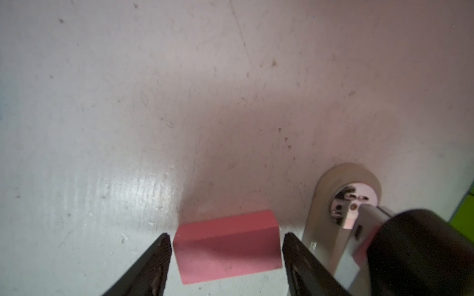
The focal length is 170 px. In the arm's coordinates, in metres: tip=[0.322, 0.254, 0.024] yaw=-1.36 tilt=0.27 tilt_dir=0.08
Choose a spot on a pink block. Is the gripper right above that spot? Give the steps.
Pink block: pixel (227, 252)
Where the gripper would land: (230, 242)
Offset right in the image ~ -0.002 m
Offset up in the image ~ -0.005 m
Image right, in the arm's axes = (cos(yaw), sin(yaw)) = (cos(-1.36), sin(-1.36)) = (0.209, -0.978)
Image up, in the arm's axes = (-sin(yaw), cos(yaw)) = (0.978, 0.209)
Move = offset right * image right + offset up * image up = -0.002 * (0.209, -0.978) + (-0.005) * (0.978, 0.209) = (-0.005, 0.001) m
Goal = tip + move = (0.322, 0.254) + (-0.005, 0.001) = (0.317, 0.255) m
Distance to move = sqrt((-0.005)**2 + 0.001**2) = 0.005 m
Lined up (within 0.02 m)? 0.005 < 0.02, so yes
